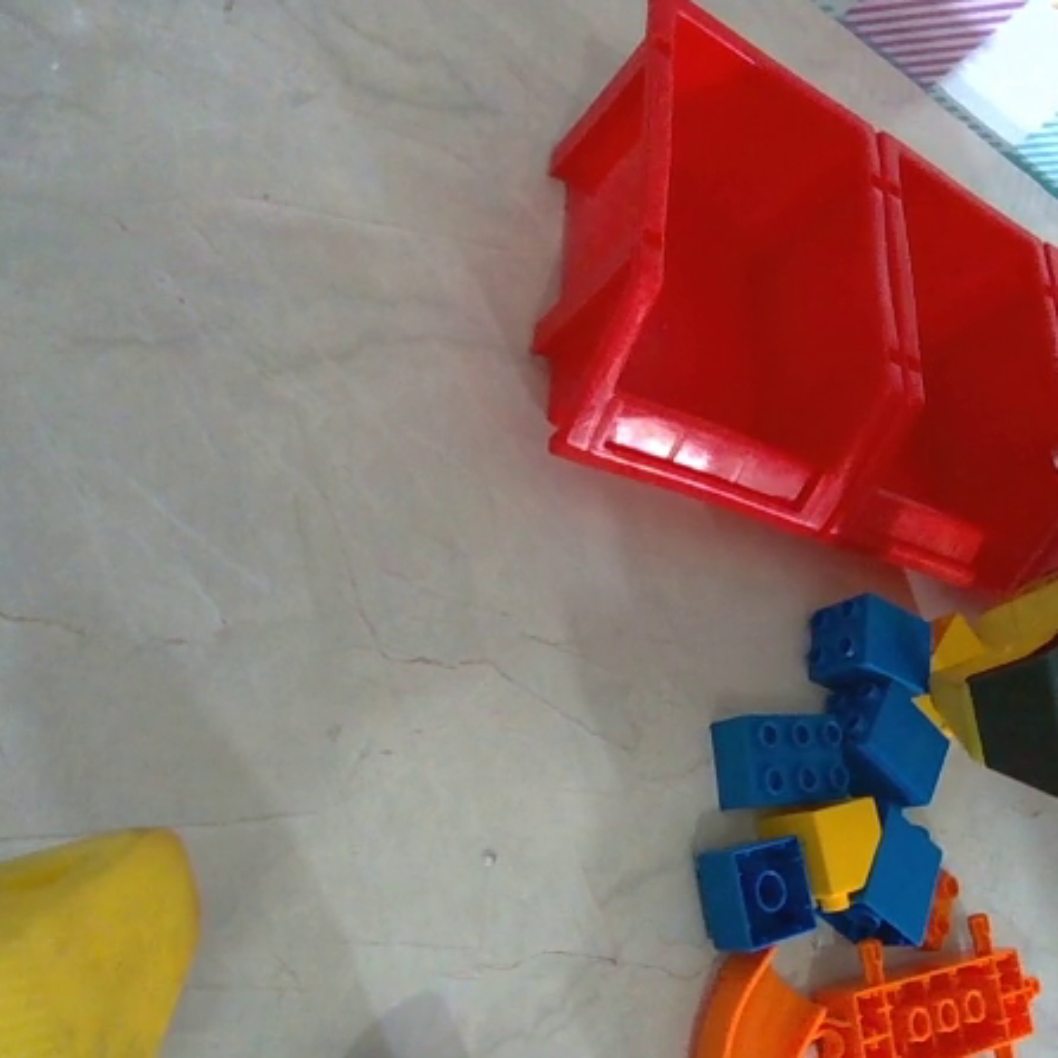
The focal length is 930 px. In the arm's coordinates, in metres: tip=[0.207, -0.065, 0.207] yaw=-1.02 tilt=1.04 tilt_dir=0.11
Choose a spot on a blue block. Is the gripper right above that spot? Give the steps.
Blue block: pixel (755, 890)
Spot straight below the gripper: (208, 926)
Error right in the image ≈ 0.164 m
Error up in the image ≈ 0.013 m
Image right, in the arm's axes = (cos(yaw), sin(yaw)) = (cos(-1.02), sin(-1.02)) = (0.523, -0.852)
Image up, in the arm's axes = (-sin(yaw), cos(yaw)) = (0.852, 0.523)
Move = error right × image right + error up × image up = 0.164 × (0.523, -0.852) + 0.013 × (0.852, 0.523) = (0.097, -0.133) m
New position = tip + move = (0.207, -0.065) + (0.097, -0.133) = (0.304, -0.198) m
Distance to move = √(0.097² + (-0.133)²) = 0.165 m
Lined up (within 0.02 m)? 0.165 ≥ 0.02, so no
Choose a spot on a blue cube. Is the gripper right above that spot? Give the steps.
Blue cube: pixel (893, 907)
Spot straight below the gripper: (208, 926)
Error right in the image ≈ 0.222 m
Error up in the image ≈ 0.009 m
Image right, in the arm's axes = (cos(yaw), sin(yaw)) = (cos(-1.02), sin(-1.02)) = (0.523, -0.852)
Image up, in the arm's axes = (-sin(yaw), cos(yaw)) = (0.852, 0.523)
Move = error right × image right + error up × image up = 0.222 × (0.523, -0.852) + 0.009 × (0.852, 0.523) = (0.124, -0.184) m
New position = tip + move = (0.207, -0.065) + (0.124, -0.184) = (0.331, -0.249) m
Distance to move = √(0.124² + (-0.184)²) = 0.222 m
Lined up (within 0.02 m)? 0.222 ≥ 0.02, so no
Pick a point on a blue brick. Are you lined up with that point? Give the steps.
Blue brick: pixel (867, 639)
Spot straight below the gripper: (208, 926)
Error right in the image ≈ 0.216 m
Error up in the image ≈ 0.108 m
Image right, in the arm's axes = (cos(yaw), sin(yaw)) = (cos(-1.02), sin(-1.02)) = (0.523, -0.852)
Image up, in the arm's axes = (-sin(yaw), cos(yaw)) = (0.852, 0.523)
Move = error right × image right + error up × image up = 0.216 × (0.523, -0.852) + 0.108 × (0.852, 0.523) = (0.205, -0.128) m
New position = tip + move = (0.207, -0.065) + (0.205, -0.128) = (0.412, -0.193) m
Distance to move = √(0.205² + (-0.128)²) = 0.242 m
Lined up (within 0.02 m)? 0.242 ≥ 0.02, so no
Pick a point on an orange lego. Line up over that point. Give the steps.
Orange lego: pixel (897, 1030)
Spot straight below the gripper: (208, 926)
Error right in the image ≈ 0.230 m
Error up in the image ≈ -0.031 m
Image right, in the arm's axes = (cos(yaw), sin(yaw)) = (cos(-1.02), sin(-1.02)) = (0.523, -0.852)
Image up, in the arm's axes = (-sin(yaw), cos(yaw)) = (0.852, 0.523)
Move = error right × image right + error up × image up = 0.230 × (0.523, -0.852) + (-0.031) × (0.852, 0.523) = (0.094, -0.212) m
New position = tip + move = (0.207, -0.065) + (0.094, -0.212) = (0.301, -0.277) m
Distance to move = √(0.094² + (-0.212)²) = 0.232 m
Already lined up (within 0.02 m)? 0.232 ≥ 0.02, so no
